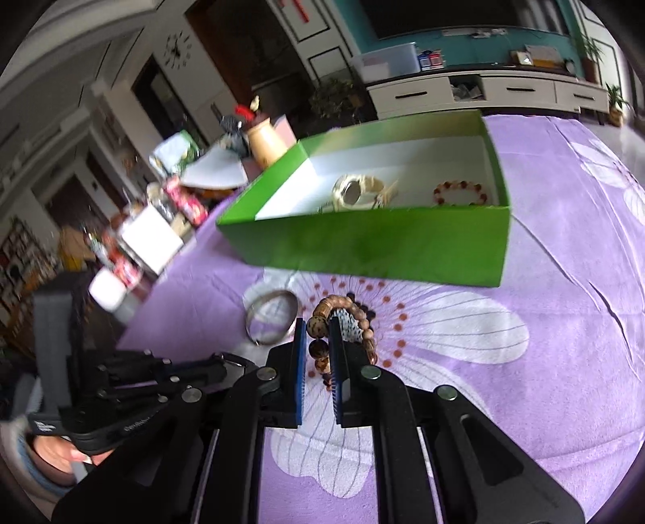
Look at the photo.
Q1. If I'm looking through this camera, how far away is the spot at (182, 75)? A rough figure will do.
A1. Approx. 201 cm

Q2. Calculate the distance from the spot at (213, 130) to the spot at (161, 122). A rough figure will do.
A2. Approx. 128 cm

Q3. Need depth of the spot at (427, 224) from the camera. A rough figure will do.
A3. Approx. 14 cm

